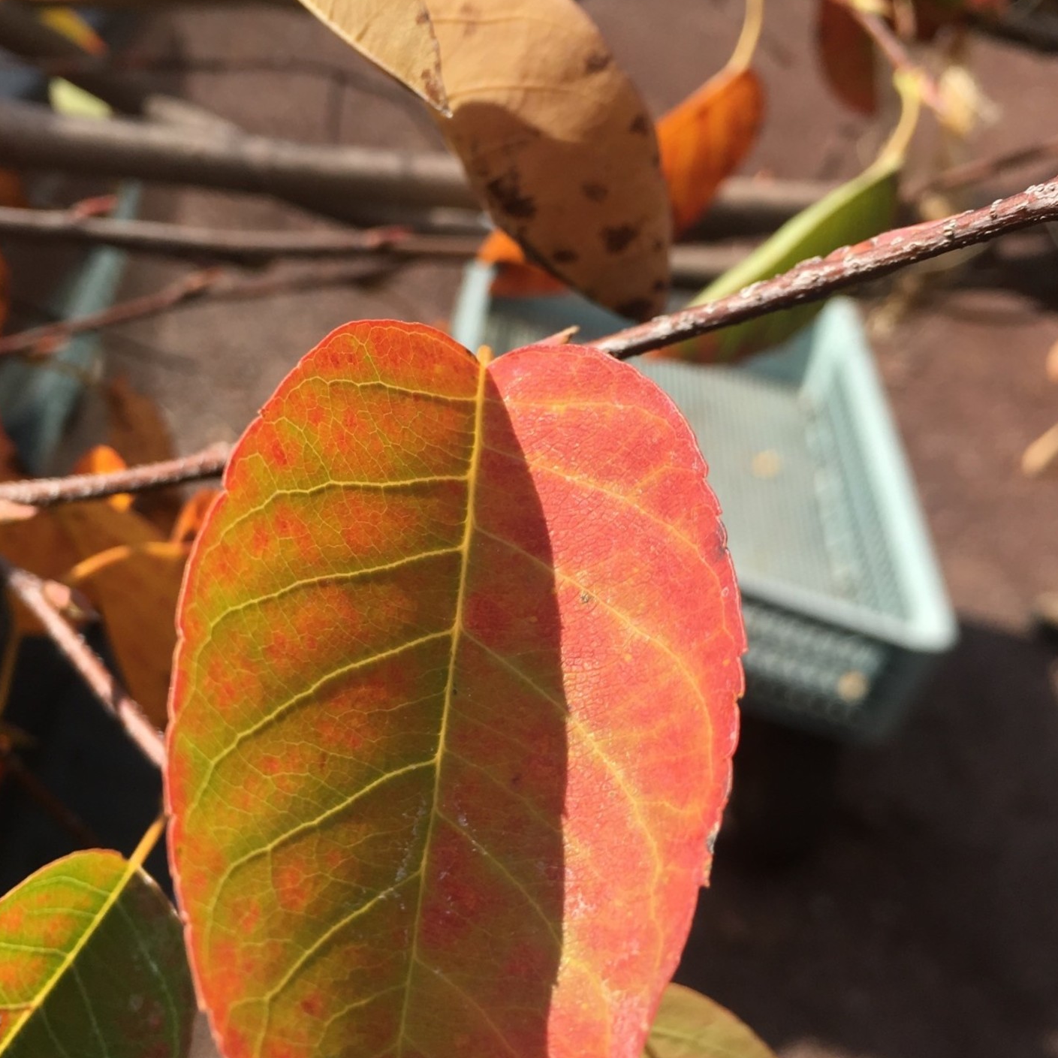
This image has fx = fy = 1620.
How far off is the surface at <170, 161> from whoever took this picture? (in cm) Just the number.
20.9
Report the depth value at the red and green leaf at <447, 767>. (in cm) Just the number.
10.5
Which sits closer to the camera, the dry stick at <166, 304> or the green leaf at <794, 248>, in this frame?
green leaf
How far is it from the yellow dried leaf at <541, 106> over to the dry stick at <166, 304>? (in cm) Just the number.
9.8
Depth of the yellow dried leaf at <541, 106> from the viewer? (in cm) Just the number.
13.6
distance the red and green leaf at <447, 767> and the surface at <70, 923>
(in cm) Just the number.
3.2
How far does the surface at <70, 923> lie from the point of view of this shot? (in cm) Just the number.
11.6
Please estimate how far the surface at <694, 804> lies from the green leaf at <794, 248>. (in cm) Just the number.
6.8
